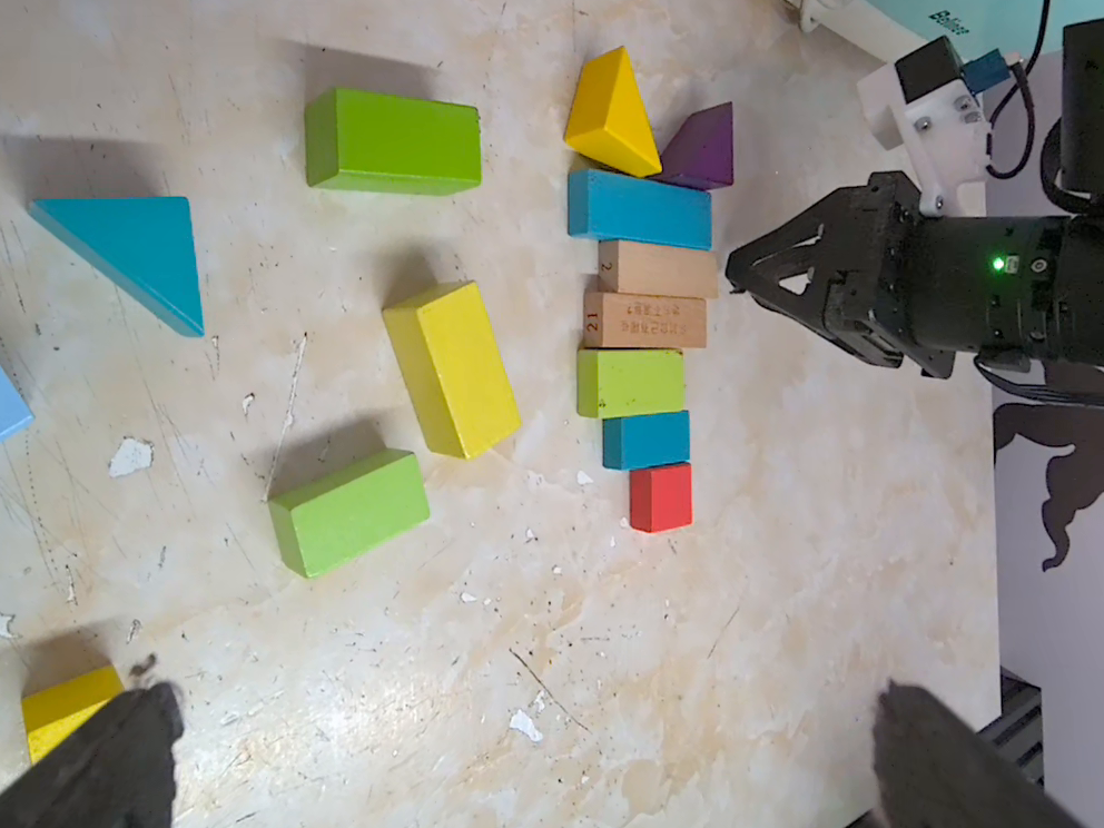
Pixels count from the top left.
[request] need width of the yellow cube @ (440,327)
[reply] 38 mm
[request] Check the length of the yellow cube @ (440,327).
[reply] 62 mm
